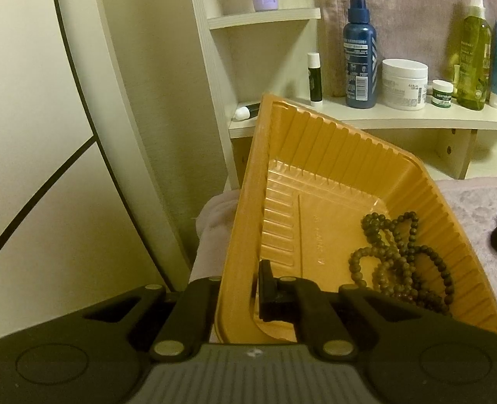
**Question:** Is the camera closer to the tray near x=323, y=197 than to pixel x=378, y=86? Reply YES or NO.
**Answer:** YES

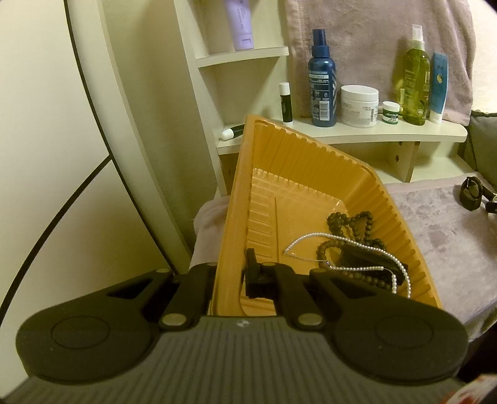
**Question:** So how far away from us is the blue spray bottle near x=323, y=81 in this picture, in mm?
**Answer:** 287 millimeters

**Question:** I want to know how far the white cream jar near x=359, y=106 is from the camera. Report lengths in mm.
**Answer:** 296 millimeters

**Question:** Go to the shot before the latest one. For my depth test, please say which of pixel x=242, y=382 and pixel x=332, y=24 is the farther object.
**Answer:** pixel x=332, y=24

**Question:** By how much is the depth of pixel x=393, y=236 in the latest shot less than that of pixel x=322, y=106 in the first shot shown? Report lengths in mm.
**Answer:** 126 millimeters

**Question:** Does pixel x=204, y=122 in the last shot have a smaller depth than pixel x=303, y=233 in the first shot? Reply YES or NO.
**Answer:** NO

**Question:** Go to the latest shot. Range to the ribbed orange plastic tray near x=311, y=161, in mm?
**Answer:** 304 millimeters

